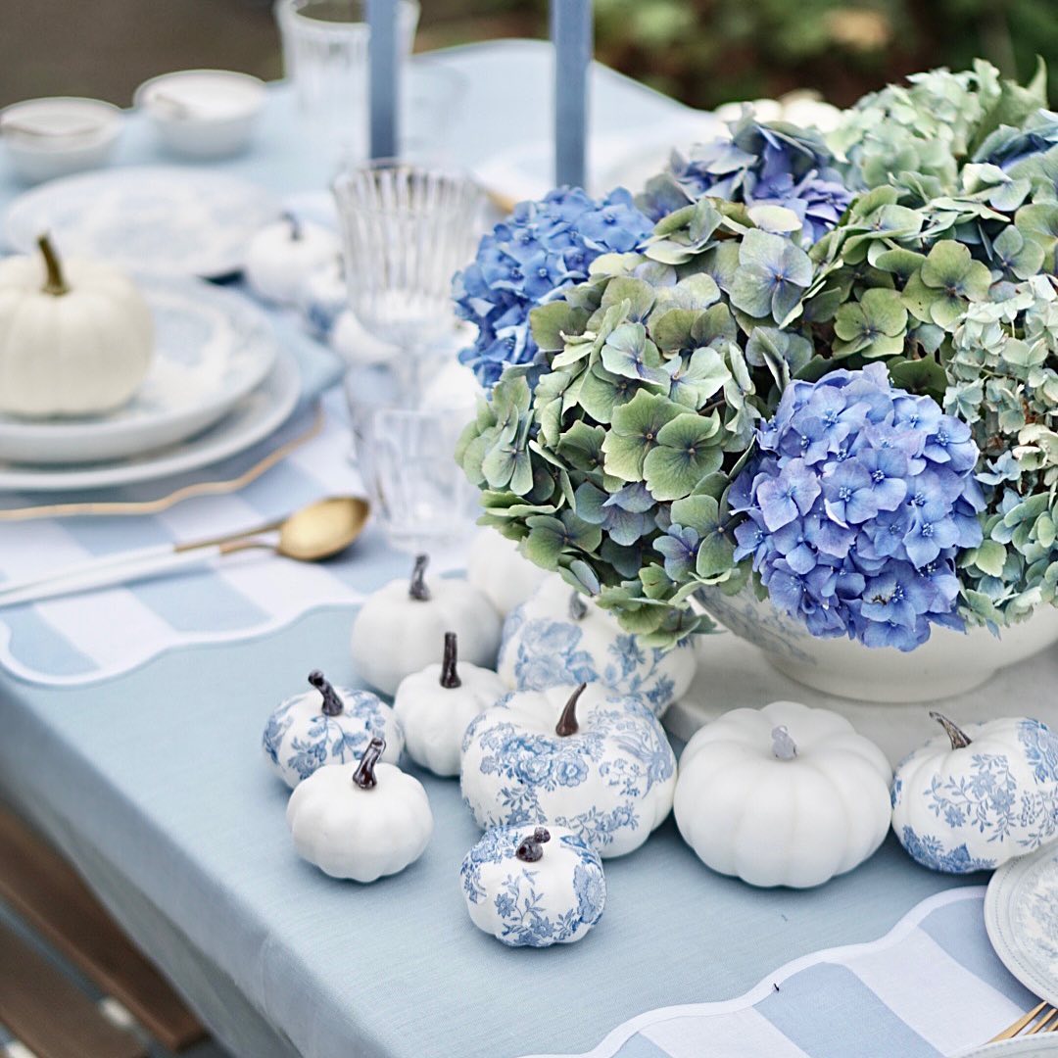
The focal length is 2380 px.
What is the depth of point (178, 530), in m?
1.434
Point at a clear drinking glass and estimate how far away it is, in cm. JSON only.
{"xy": [407, 251], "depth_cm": 149.1}
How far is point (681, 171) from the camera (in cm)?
123.0
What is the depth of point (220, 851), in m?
1.147
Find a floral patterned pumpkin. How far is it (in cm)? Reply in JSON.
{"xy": [570, 766], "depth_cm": 110.8}
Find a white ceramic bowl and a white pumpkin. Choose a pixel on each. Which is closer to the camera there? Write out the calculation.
White ceramic bowl: at (202, 110), depth ≈ 202.5 cm
White pumpkin: at (782, 794), depth ≈ 109.8 cm
Depths: 109.8 < 202.5
Closer to the camera: white pumpkin
